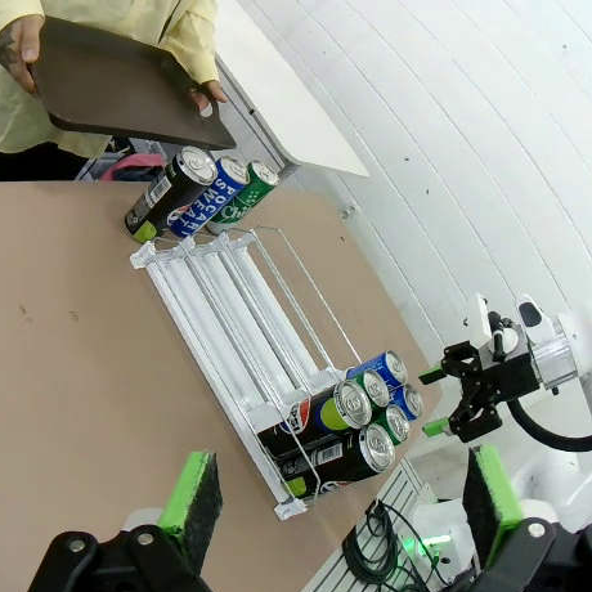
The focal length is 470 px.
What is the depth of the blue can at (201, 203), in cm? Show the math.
Actual size ~ 13.5 cm
Endpoints: (173, 232), (243, 162)
Apparent size = sqrt((243 - 173)**2 + (232 - 162)**2) = 99 px
Distance from the camera = focal length * actual size / apparent size = 470 * 13.5 / 99 = 64.1 cm
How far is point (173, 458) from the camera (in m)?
0.47
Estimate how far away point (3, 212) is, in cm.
45.6
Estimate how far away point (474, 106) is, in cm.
168.6
